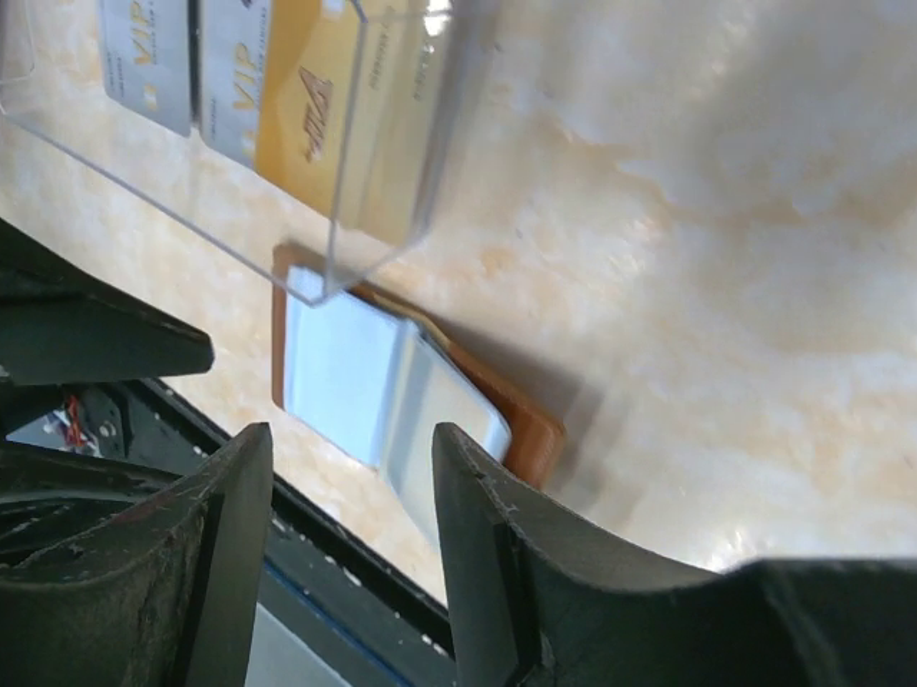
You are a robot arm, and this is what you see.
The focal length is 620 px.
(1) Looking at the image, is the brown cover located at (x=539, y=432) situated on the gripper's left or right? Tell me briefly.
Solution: Should be right.
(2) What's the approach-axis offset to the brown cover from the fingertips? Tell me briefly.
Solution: Roughly 1.6 in.
